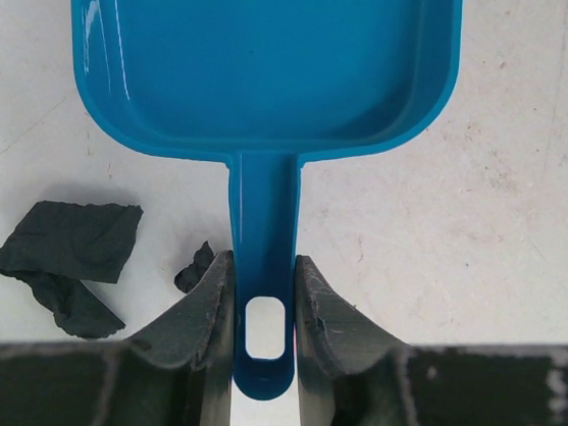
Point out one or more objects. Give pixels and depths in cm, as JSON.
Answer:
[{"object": "dustpan", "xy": [264, 57], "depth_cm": 14.9}]

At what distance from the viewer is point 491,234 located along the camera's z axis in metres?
0.273

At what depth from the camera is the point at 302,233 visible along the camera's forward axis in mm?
282

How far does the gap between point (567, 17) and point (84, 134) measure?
1.050 ft

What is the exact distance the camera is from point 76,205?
10.81 inches

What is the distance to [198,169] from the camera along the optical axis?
28.9cm

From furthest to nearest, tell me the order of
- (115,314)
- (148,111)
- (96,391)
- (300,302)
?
(115,314) → (148,111) → (300,302) → (96,391)

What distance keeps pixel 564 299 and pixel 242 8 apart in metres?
0.253

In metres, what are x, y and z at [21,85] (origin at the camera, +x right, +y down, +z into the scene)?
(-0.183, -0.089, 0.300)

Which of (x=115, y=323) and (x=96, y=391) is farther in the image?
(x=115, y=323)

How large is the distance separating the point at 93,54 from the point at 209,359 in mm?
109

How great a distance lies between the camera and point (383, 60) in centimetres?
14.9

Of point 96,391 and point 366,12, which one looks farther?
point 366,12

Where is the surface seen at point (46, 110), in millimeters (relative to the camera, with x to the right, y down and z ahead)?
(-165, -71, 298)

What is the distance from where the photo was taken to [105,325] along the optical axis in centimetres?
28.2

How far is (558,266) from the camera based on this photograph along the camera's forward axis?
269 mm

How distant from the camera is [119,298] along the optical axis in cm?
29.1

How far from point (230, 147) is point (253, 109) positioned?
20mm
